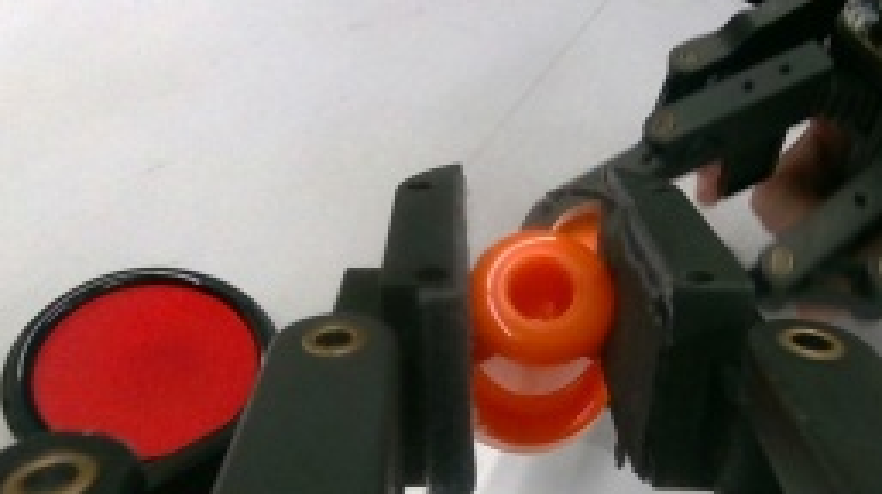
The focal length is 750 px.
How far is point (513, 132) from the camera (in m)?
0.318
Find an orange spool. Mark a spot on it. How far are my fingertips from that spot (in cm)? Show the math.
Where the fingertips would meet: at (513, 270), depth: about 10.8 cm
Orange spool: at (543, 300), depth: about 10.3 cm
Forward = object depth - fingertip depth = 10.3 - 10.8 = -0.5 cm
Right of the fingertips: about 0.4 cm
Down from the fingertips: about 0.4 cm
Straight-line distance = sqrt(forward^2 + right^2 + down^2) = sqrt((-0.5)^2 + 0.4^2 + 0.4^2) = 0.8 cm
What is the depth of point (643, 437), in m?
0.085
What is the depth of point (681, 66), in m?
0.192
